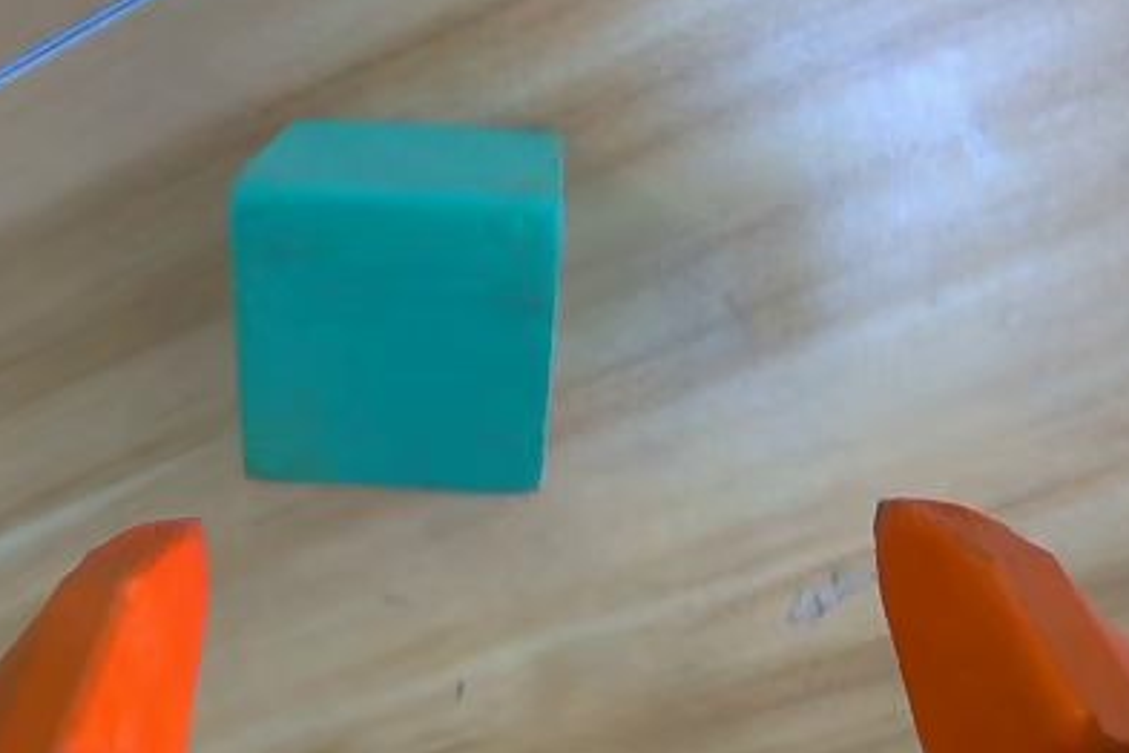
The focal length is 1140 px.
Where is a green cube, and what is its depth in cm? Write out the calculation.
Pixel: (397, 306)
Edges: (234, 296), (555, 315)
Apparent size = √((555 - 234)² + (315 - 296)²) = 322 px
Actual size ≈ 4.0 cm
Depth = focal length × actual size / apparent size = 1140 × 4.0 / 322 = 14.2 cm
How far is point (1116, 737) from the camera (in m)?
0.092
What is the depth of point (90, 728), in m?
0.101
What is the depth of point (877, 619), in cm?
20.6
